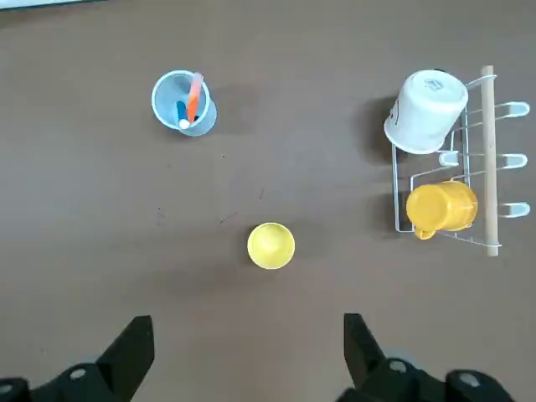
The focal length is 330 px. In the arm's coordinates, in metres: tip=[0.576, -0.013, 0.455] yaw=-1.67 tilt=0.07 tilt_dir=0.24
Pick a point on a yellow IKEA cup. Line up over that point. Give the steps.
Yellow IKEA cup: pixel (445, 205)
Going straight down, the gripper lands at: (270, 223)
Gap right in the picture ≈ 0.239 m
Gap up in the picture ≈ 0.035 m
Picture right, in the arm's axes = (cos(yaw), sin(yaw)) = (cos(-1.67), sin(-1.67)) = (-0.099, -0.995)
Picture up, in the arm's axes = (-sin(yaw), cos(yaw)) = (0.995, -0.099)
Move = gap right × picture right + gap up × picture up = 0.239 × (-0.099, -0.995) + 0.035 × (0.995, -0.099) = (0.011, -0.241) m
Goal = tip + move = (0.576, -0.013) + (0.011, -0.241) = (0.587, -0.254) m
Distance to move = √(0.011² + (-0.241)²) = 0.241 m
Lined up before moving (within 0.02 m)? 0.241 ≥ 0.02, so no
